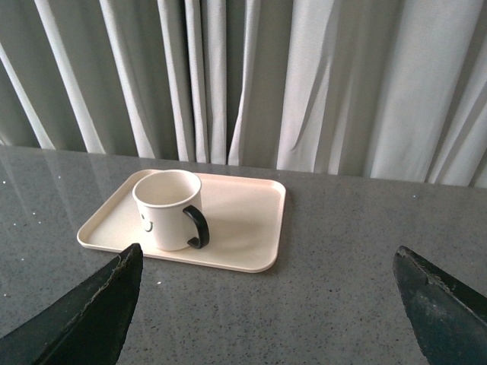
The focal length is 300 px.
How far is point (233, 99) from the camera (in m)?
0.58
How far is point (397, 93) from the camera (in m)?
0.51
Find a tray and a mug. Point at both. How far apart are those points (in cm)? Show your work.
Tray: pixel (242, 207), depth ≈ 52.8 cm
Mug: pixel (166, 195), depth ≈ 47.0 cm
Offset in the image plane ≈ 12.0 cm
Depth offset = 52.8 − 47.0 = 5.8 cm
Total distance = √(offset in the image plane² + depth offset²) = √(12.0² + 5.8²) = 13.3 cm
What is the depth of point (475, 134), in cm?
50.5
